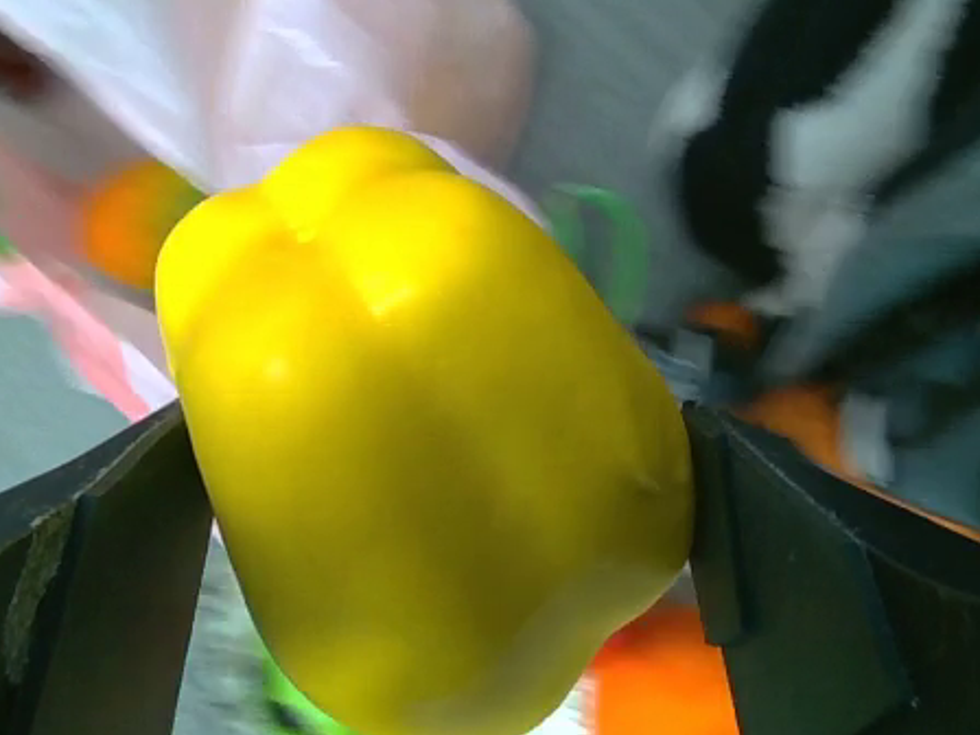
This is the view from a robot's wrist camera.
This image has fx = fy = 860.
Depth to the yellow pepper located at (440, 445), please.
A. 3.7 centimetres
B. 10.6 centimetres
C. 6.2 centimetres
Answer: B.
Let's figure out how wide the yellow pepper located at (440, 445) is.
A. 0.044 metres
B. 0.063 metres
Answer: B.
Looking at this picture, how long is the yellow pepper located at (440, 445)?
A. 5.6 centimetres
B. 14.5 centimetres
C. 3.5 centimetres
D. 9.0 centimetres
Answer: D.
